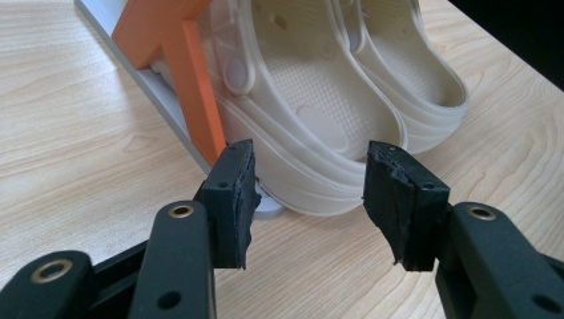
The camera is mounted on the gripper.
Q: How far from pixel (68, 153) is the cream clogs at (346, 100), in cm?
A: 17.4
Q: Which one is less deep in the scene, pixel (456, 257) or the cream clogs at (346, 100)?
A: pixel (456, 257)
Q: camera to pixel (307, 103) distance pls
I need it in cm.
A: 19.1
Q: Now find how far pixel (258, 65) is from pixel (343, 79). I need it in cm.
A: 6.9
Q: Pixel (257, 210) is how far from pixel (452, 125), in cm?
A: 15.3
